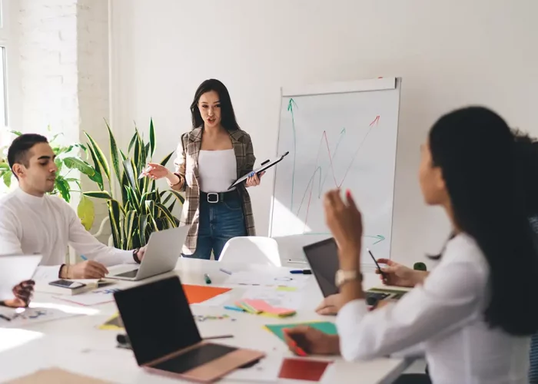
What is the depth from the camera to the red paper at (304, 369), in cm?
134.3
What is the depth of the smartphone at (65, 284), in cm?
211.3
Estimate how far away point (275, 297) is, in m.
2.021
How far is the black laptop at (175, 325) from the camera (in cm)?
140.5
